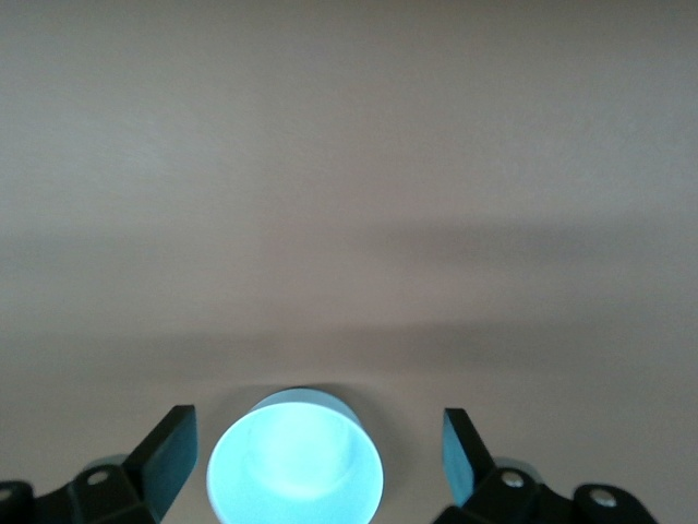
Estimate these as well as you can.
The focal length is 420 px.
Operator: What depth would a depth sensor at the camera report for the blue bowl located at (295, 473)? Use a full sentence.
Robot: The camera's distance to the blue bowl located at (295, 473) comes out to 32.8 centimeters.
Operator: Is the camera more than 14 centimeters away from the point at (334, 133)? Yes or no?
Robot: Yes.
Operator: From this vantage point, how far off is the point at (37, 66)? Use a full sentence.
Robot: From the lens, the point at (37, 66) is about 28.3 centimeters away.
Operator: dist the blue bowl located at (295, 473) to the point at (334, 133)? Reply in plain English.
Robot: Straight-line distance, the blue bowl located at (295, 473) to the point at (334, 133): 25.8 centimeters.
